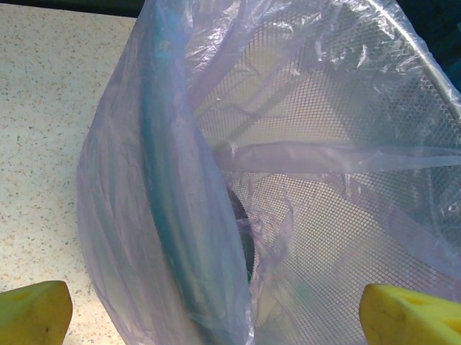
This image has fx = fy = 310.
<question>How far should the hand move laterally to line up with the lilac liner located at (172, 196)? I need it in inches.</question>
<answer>Approximately 0.5 inches to the left.</answer>
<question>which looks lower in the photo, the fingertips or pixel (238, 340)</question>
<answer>Pixel (238, 340) is lower in the photo.</answer>
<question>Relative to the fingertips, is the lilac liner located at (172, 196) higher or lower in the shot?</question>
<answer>The lilac liner located at (172, 196) is higher in the shot.</answer>
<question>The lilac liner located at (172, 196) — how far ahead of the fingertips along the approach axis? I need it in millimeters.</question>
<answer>6 millimeters.</answer>
